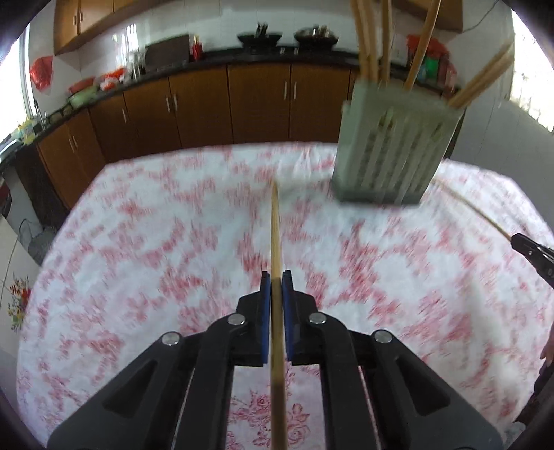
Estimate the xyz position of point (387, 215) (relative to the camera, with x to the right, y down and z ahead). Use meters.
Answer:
(0.134, -0.013, 0.228)

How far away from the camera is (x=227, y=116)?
1.195 metres

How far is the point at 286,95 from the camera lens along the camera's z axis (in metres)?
1.116

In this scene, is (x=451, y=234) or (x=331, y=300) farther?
(x=451, y=234)

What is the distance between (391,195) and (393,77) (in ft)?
4.484

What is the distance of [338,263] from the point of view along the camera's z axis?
7.24 inches

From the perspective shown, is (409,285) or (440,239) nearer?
(409,285)

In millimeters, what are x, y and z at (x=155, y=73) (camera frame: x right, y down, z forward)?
(-842, -1070, 1022)

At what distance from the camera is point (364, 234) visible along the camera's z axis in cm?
20.7

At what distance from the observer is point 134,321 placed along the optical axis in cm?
13.8

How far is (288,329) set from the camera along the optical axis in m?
0.079

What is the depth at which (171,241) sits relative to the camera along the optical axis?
0.199 metres

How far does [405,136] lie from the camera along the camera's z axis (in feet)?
0.561

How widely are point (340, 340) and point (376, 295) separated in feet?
0.377

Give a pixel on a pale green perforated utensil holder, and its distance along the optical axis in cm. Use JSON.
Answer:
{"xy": [391, 152], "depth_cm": 18.8}

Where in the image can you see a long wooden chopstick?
(275,235)

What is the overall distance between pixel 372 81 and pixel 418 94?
5.0 centimetres

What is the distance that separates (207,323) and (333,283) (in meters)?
0.107

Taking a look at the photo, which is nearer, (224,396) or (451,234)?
(224,396)
